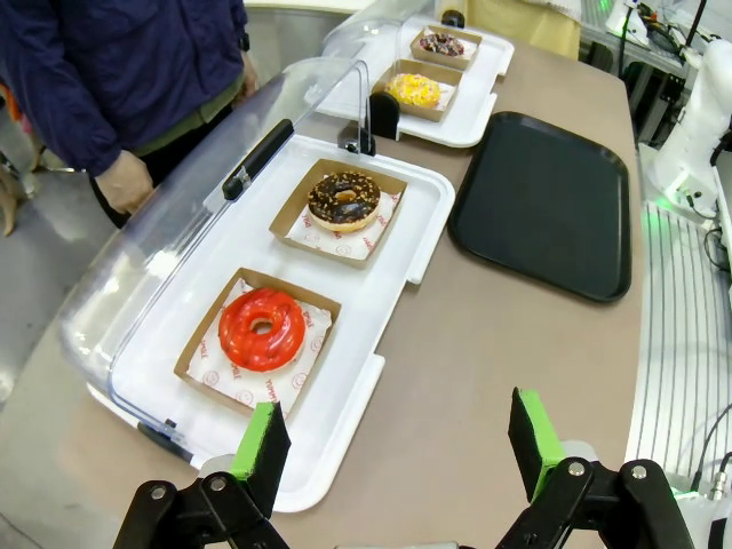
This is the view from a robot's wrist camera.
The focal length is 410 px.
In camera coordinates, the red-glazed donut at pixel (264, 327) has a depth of 42.7 cm.
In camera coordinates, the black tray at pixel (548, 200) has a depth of 56.8 cm.
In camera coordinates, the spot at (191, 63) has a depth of 60.6 cm.
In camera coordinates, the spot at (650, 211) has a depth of 72.0 cm.
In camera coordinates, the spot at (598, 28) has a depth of 126.2 cm.
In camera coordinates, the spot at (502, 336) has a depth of 45.0 cm.
